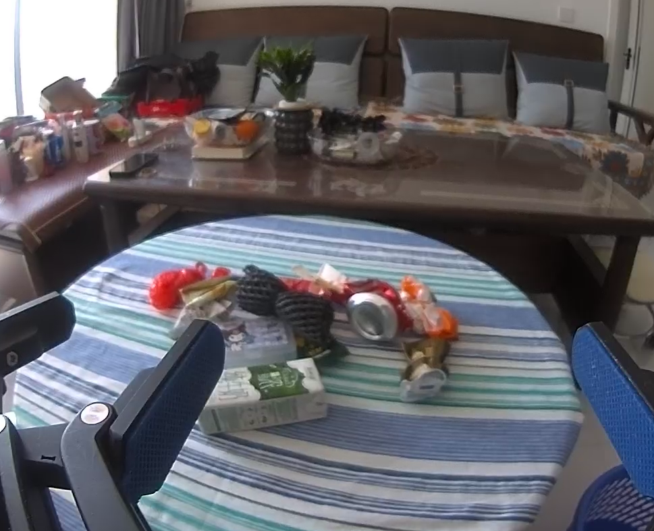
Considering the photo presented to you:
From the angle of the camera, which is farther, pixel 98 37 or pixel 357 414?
pixel 98 37

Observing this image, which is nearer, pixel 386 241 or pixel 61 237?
pixel 386 241

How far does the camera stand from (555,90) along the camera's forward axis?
1.766 metres

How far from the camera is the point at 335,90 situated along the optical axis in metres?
1.984

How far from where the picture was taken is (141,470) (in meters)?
0.076

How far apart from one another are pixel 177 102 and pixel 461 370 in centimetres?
190.4

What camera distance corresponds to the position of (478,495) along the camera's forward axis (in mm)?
288

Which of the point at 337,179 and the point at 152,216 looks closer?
the point at 337,179

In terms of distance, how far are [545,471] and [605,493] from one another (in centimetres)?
36.6

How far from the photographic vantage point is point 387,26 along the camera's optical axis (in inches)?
77.96

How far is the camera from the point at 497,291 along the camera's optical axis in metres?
0.553

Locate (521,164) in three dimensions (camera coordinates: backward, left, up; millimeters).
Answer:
(-985, -508, 260)

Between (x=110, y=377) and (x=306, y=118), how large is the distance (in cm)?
80.3

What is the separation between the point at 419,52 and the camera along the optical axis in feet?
6.264

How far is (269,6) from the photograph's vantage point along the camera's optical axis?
2.056 metres

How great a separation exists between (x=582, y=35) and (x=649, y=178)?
97.6 cm

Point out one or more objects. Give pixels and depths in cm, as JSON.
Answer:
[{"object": "green-and-white milk carton", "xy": [263, 394], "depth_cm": 35.0}, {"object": "crushed can", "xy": [374, 314], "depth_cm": 45.1}]

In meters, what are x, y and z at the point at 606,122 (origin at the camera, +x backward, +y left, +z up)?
(-1.762, -1.482, 0.735)
